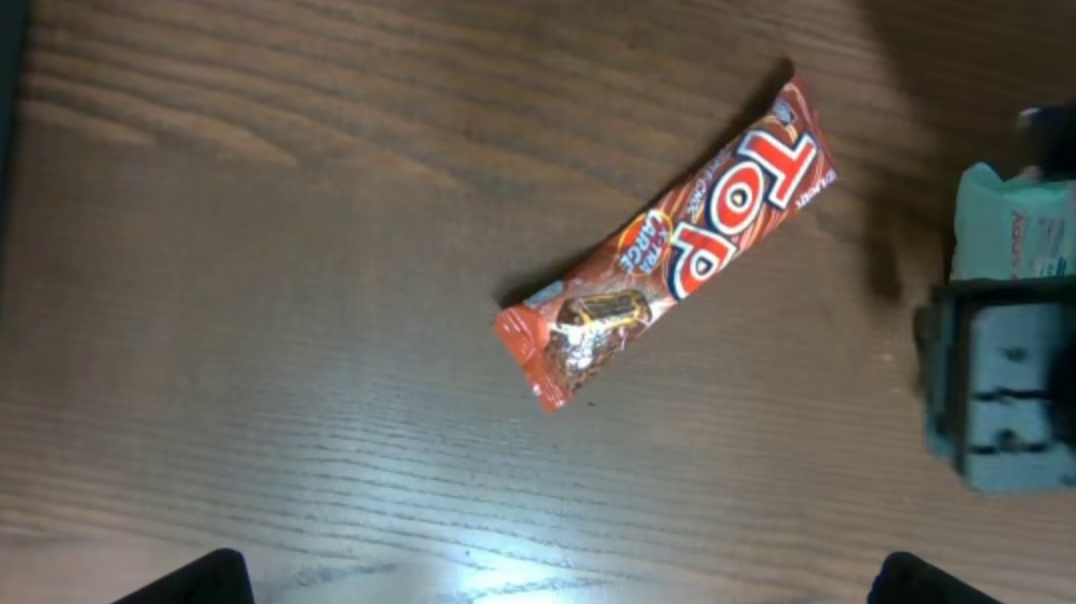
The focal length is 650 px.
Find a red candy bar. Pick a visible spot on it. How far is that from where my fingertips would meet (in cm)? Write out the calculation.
Where the fingertips would meet: at (550, 589), depth ≈ 9.5 cm
Red candy bar: at (585, 317), depth ≈ 28.2 cm
Ahead = object depth - fingertip depth = 28.2 - 9.5 = 18.7 cm
Right of the fingertips ≈ 1.3 cm
Down from the fingertips ≈ -5.2 cm
Distance = √(ahead² + right² + down²) = √(18.7² + 1.3² + (-5.2)²) = 19.5 cm
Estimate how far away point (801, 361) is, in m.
0.320
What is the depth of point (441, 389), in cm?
30.5
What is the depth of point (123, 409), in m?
0.292
